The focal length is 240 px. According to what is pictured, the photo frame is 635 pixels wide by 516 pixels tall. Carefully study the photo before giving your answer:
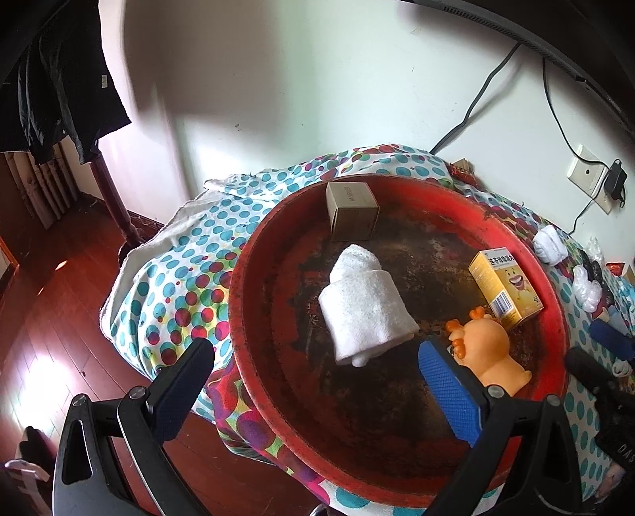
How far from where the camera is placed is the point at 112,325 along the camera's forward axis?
0.301 m

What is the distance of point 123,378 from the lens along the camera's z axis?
61.9 centimetres

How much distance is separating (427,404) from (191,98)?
77.0 cm

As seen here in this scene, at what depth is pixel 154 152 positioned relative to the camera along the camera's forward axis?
2.195 feet

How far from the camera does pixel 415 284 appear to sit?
22.0 centimetres

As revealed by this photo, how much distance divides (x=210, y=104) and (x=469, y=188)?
0.622 meters

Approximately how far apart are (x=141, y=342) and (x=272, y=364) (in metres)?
0.257

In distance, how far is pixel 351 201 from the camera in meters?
0.221

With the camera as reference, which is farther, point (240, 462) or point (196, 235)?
point (240, 462)

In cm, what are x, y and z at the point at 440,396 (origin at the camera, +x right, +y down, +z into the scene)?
(5.2, 5.3, 8.3)

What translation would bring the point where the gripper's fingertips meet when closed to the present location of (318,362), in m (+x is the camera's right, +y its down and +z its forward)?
(0.002, 0.032, 0.038)

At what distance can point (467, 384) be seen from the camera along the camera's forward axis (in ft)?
0.227

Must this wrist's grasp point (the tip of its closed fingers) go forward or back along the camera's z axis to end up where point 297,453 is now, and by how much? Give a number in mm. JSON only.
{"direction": "back", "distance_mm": 33}

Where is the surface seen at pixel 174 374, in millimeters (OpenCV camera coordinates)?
(-52, 38, 73)

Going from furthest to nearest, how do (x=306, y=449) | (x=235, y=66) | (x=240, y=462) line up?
(x=240, y=462)
(x=235, y=66)
(x=306, y=449)

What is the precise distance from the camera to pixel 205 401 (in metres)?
0.238

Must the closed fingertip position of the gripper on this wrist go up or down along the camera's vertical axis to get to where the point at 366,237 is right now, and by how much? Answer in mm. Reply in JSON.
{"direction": "up", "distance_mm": 69}

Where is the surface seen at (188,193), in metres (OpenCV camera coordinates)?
(-0.459, -0.276, 0.762)

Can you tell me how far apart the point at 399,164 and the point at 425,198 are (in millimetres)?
83

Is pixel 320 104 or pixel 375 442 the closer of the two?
pixel 375 442

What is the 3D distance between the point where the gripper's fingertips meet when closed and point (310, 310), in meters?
0.065

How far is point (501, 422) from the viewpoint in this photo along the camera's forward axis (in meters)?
0.046

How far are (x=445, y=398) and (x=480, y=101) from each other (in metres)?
0.461

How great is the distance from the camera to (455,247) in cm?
25.8

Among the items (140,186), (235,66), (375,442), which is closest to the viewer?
(375,442)

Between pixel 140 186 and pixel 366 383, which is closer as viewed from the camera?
pixel 366 383

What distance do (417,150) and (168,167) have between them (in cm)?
80.0
